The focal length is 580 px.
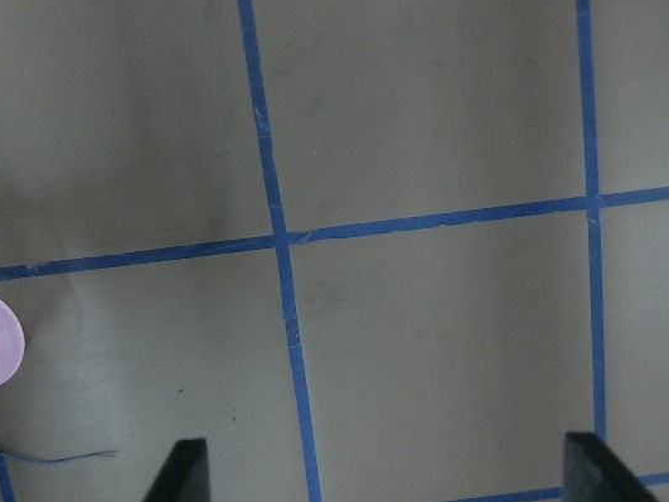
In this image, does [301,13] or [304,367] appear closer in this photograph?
[301,13]

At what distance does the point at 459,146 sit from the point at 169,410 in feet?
1.007

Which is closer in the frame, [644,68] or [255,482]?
[644,68]

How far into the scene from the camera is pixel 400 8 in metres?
0.410

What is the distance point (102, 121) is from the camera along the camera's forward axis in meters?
0.422

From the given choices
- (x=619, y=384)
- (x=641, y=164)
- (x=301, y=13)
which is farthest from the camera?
(x=619, y=384)

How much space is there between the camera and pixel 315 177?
0.435 m

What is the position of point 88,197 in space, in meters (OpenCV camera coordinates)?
(-0.182, -0.040, 0.434)

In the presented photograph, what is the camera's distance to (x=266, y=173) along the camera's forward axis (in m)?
0.433

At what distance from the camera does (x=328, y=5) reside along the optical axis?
0.409 m

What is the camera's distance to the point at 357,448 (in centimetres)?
48.2

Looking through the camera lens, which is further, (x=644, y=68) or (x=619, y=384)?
(x=619, y=384)

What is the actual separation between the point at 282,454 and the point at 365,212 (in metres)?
0.210

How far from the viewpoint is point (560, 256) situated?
0.452 m

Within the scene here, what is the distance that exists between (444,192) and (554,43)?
0.134 m

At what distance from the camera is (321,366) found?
466 millimetres

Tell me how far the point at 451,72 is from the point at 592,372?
0.872 feet

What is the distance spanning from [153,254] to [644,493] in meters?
0.386

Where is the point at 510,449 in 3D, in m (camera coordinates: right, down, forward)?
(0.146, 0.165, 0.485)

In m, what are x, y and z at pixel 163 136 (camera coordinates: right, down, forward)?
(-0.125, -0.083, 0.426)

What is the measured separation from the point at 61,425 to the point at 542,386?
0.388 m

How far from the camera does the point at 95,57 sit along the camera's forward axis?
41.3 cm

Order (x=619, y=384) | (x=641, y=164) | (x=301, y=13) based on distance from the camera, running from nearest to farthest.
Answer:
1. (x=301, y=13)
2. (x=641, y=164)
3. (x=619, y=384)
